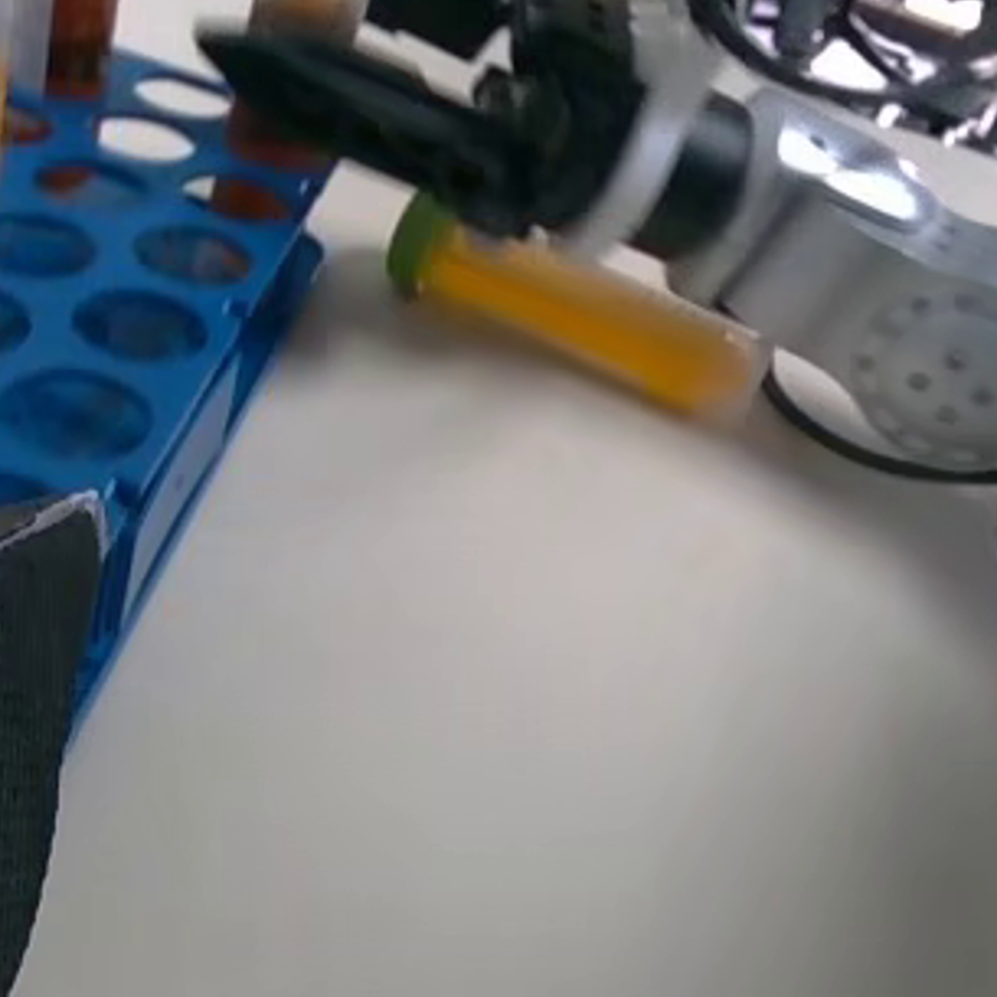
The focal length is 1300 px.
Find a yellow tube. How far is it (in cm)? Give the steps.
Position in the image: (652, 341)
Endpoints: (397, 234), (754, 388)
Span in the image = √((754 - 397)² + (388 - 234)²) = 389 px
True span ≈ 11.4 cm
Distance = focal length · true span / span in the image = 1300 · 11.4 / 389 = 38.1 cm
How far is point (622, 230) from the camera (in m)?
0.335
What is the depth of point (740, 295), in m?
0.356
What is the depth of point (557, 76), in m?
0.323
